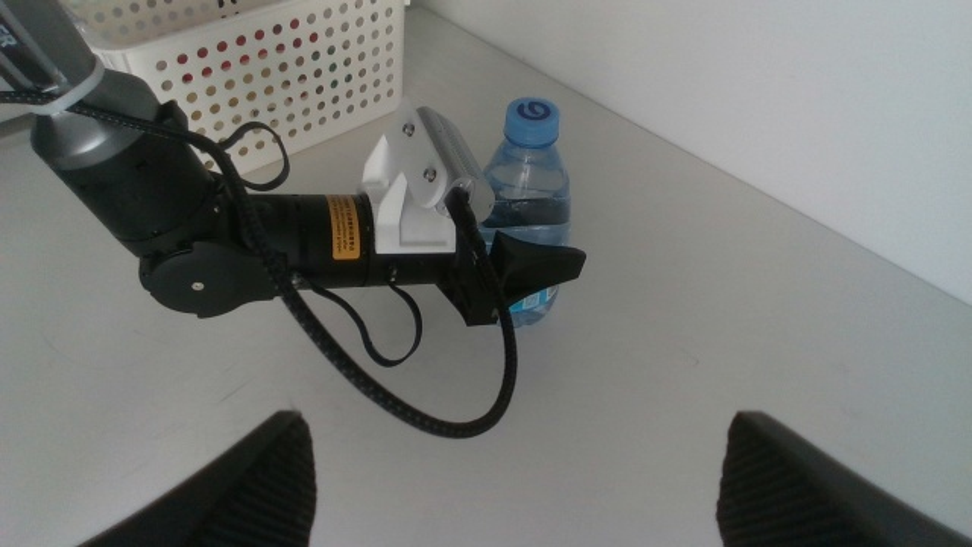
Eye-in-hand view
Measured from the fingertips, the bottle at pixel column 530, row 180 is 30.5 centimeters away.
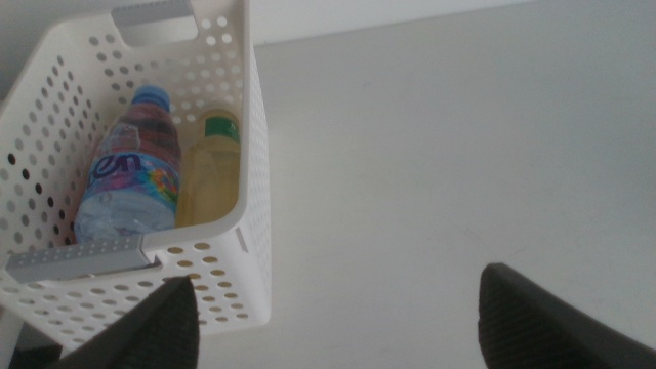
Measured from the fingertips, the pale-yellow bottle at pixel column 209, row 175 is 30.5 centimeters away.
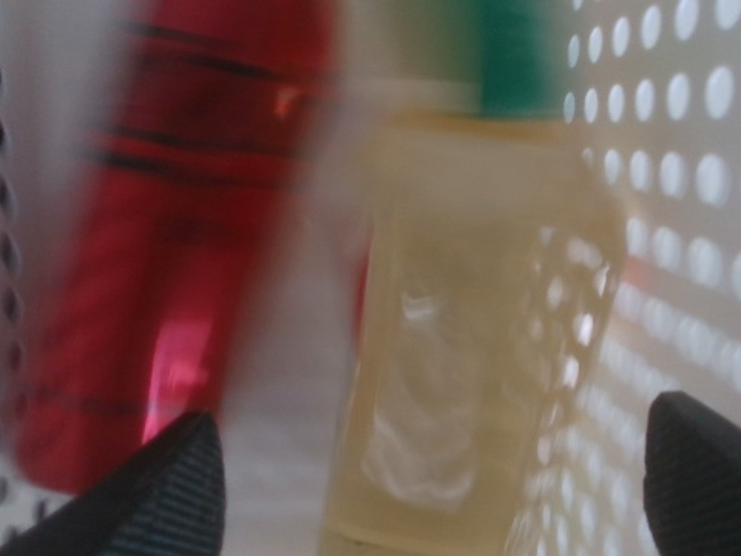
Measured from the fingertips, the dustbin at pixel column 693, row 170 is 14.4 centimeters away.
